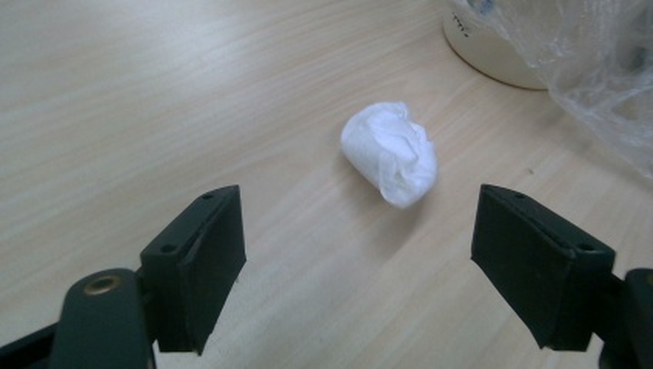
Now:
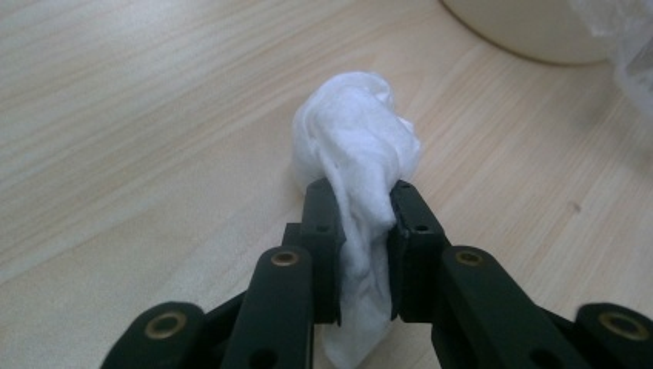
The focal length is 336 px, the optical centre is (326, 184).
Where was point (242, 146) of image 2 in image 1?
[331, 126]
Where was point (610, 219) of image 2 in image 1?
[553, 179]
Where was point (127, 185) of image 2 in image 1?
[273, 141]
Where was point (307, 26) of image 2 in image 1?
[366, 64]
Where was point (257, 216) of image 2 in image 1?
[340, 160]
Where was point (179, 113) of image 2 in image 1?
[296, 108]
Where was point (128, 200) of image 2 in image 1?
[274, 148]
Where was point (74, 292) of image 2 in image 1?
[253, 186]
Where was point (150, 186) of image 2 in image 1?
[284, 143]
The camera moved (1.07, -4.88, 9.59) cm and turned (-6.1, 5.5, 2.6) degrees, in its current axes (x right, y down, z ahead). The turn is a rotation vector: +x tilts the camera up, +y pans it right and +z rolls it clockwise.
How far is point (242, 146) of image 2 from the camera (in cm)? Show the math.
Match in image 1: (331, 126)
Lens distortion: small
With the camera's turn undone = (331, 126) rotated by (6.1, -5.5, -2.6) degrees = (295, 89)
Shift in y = 89 - 146 = -57 px
Pixels from centre = 89 - 184 = -95 px
Depth = (focal length × move down - pixels from centre × move ahead) / shift = (336 × (-4.88) - (-95) × 9.59) / (-57) = (-1639.68 - (-911.05)) / (-57) = -728.63 / (-57) = 12.8 cm
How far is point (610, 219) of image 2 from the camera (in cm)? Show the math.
Match in image 1: (553, 179)
Lens distortion: small
With the camera's turn undone = (553, 179) rotated by (6.1, -5.5, -2.6) degrees = (509, 135)
Shift in x = 509 - 610 = -101 px
Pixels from centre = 509 - 326 = 183 px
Depth = (focal length × move right - pixels from centre × move ahead) / shift = (336 × 1.07 - 183 × 9.59) / (-101) = (359.52 - 1754.97) / (-101) = -1395.45 / (-101) = 13.8 cm
